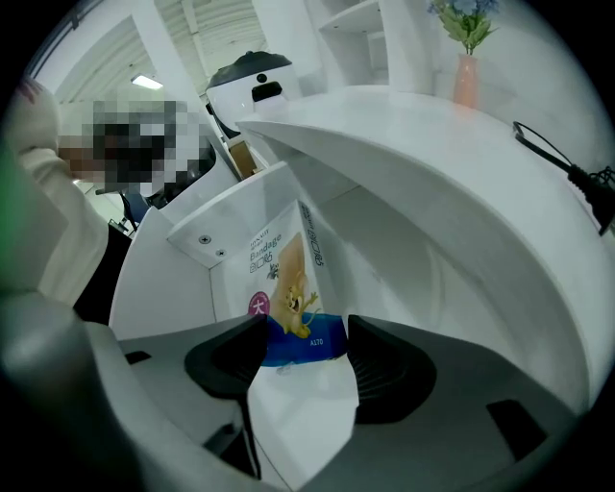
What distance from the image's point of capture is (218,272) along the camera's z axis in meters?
0.186

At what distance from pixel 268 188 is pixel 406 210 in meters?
0.150

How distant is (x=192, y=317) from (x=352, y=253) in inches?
7.29

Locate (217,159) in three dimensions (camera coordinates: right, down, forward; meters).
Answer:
(-0.585, -0.563, 0.789)

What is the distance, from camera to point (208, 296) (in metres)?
0.159

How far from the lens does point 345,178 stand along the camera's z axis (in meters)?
0.192

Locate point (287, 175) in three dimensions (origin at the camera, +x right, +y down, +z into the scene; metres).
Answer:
(-0.021, -0.079, 0.153)

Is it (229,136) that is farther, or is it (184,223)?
(229,136)

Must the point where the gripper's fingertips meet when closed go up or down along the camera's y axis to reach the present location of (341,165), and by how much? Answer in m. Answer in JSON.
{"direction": "up", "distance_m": 0.083}

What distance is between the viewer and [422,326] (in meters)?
0.099

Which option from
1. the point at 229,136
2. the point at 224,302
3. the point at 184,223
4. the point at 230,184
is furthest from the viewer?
the point at 230,184

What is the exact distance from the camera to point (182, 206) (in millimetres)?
749

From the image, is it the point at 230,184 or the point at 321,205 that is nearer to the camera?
the point at 321,205

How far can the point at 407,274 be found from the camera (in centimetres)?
12.7

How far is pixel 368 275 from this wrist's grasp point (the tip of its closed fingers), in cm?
8.1

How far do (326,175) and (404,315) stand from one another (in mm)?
179

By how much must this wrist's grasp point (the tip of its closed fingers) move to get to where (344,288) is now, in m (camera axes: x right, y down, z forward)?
(0.045, -0.010, 0.032)

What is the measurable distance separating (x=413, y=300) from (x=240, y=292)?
0.187 m

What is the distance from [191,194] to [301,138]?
3.420 feet

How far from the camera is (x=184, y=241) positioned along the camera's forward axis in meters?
0.145

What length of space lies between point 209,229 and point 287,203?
0.100m

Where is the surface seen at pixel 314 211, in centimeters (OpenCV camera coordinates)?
(1.2, -4.7, 20.3)

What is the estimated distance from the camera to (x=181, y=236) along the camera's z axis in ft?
0.456

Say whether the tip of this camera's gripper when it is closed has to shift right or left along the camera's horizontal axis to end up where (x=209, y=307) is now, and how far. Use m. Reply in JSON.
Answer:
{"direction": "left", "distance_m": 0.112}

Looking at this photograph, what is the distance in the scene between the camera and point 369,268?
143 millimetres

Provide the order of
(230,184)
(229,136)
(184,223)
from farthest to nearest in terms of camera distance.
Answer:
(230,184) → (229,136) → (184,223)

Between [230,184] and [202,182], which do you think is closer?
[202,182]
